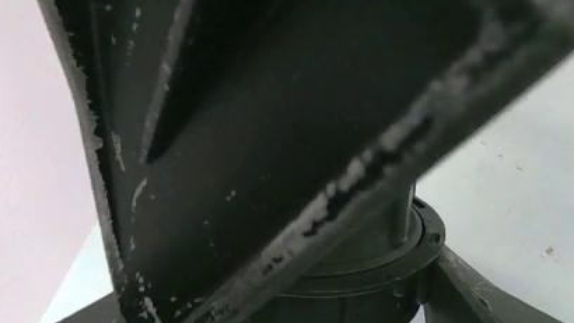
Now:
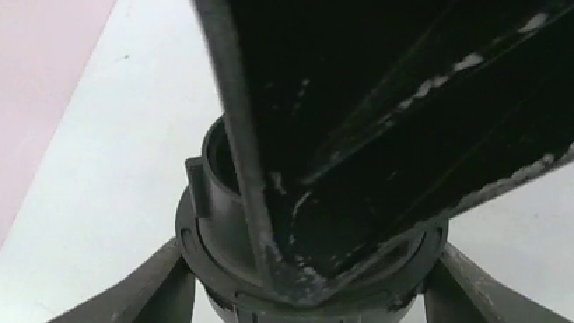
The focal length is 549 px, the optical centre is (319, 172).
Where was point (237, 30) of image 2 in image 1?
moved
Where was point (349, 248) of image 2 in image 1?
moved
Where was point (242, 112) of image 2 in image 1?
moved
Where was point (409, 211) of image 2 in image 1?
moved
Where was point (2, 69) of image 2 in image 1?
hidden
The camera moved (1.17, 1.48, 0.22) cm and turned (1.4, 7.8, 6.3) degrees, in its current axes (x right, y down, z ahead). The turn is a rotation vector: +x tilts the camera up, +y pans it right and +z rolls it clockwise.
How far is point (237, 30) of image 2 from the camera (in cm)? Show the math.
Same point in image 1: it moved, so can't triangulate
Depth by eye ≈ 7.0 cm
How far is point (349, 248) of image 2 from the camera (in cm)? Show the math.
Same point in image 1: it moved, so can't triangulate
Depth by eye ≈ 9.8 cm
